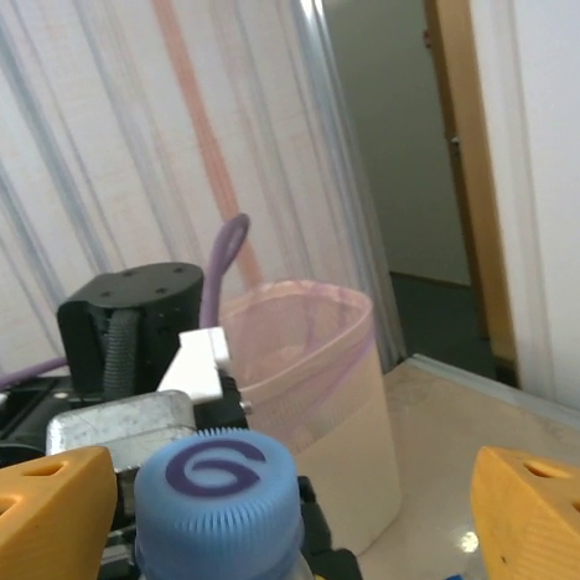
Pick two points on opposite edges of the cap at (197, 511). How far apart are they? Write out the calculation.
True size ≈ 3.1 cm
Endpoints: (135, 511), (301, 511)
Size in pixels = 301 - 135 = 166 px
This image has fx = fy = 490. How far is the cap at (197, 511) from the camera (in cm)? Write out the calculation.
Distance from the camera = focal length × true size / size in pixels = 490 × 3.1 / 166 = 9.2 cm
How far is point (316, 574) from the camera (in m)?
0.163
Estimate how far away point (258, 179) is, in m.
0.832
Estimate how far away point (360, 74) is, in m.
2.904
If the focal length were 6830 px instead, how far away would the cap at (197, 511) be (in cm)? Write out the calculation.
Distance from the camera = focal length × true size / size in pixels = 6830 × 3.1 / 166 = 127.5 cm
